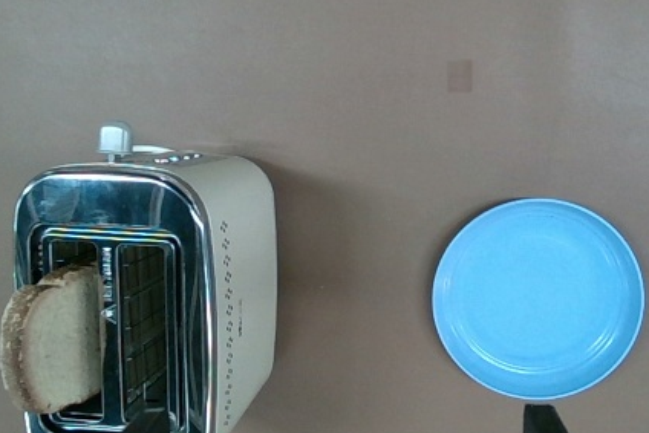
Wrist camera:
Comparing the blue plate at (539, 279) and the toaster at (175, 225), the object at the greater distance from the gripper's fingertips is the blue plate.
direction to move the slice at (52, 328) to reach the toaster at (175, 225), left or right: right
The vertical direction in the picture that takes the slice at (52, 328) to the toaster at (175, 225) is up.
